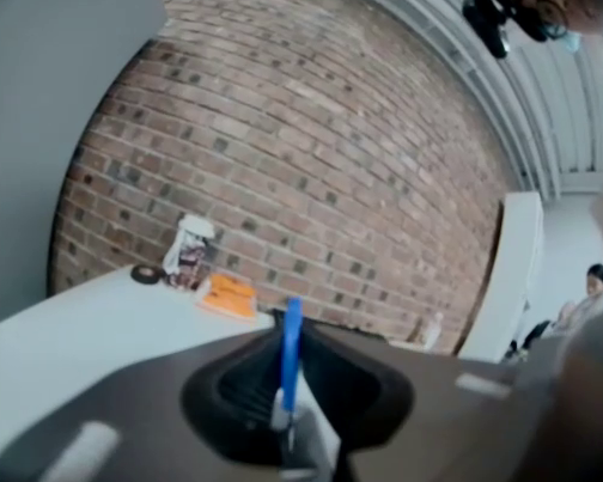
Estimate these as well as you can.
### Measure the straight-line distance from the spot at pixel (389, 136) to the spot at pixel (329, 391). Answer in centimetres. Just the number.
75.8

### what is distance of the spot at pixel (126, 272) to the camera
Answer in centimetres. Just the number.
31.5

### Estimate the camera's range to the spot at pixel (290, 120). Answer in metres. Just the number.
0.474

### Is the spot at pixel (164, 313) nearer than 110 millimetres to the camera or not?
Nope.

